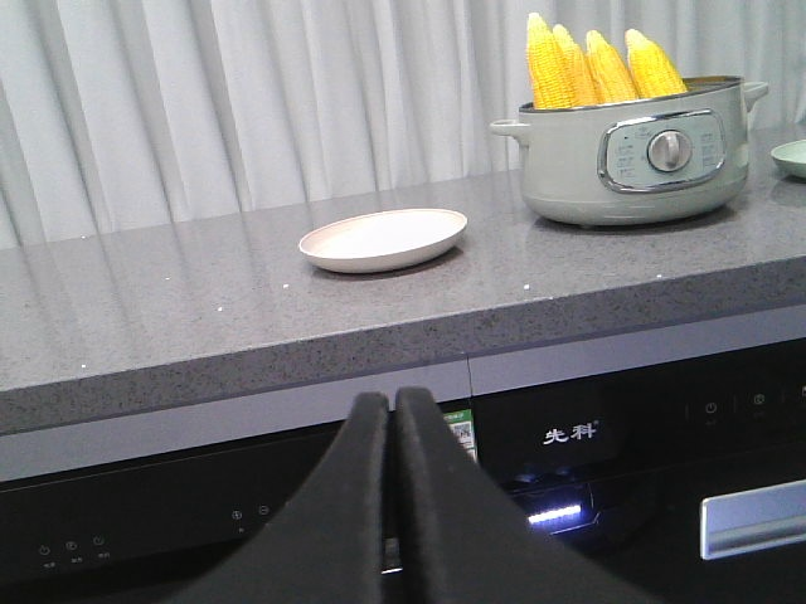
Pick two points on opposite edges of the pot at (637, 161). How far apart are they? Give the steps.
Actual span ≈ 12.3 cm
Endpoints: (628, 102), (647, 221)
Apparent span = sqrt((647 - 628)^2 + (221 - 102)^2) = 121 px
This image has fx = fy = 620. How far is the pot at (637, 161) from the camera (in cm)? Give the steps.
Distance from the camera = focal length * actual span / apparent span = 620 * 12.3 / 121 = 63.0 cm
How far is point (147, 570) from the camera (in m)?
0.598
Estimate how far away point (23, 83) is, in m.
1.054
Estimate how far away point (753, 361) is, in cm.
58.7
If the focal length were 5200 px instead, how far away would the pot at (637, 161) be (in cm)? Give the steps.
Distance from the camera = focal length * actual span / apparent span = 5200 * 12.3 / 121 = 528.6 cm
